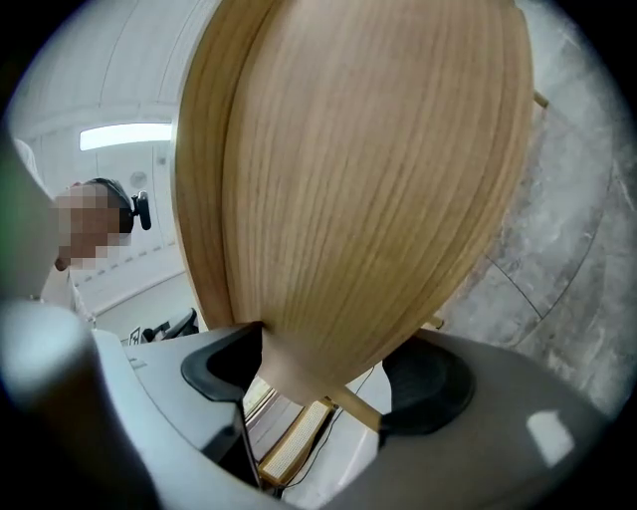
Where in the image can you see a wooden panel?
(357, 198)

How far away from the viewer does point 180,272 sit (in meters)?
1.825

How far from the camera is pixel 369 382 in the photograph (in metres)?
0.702
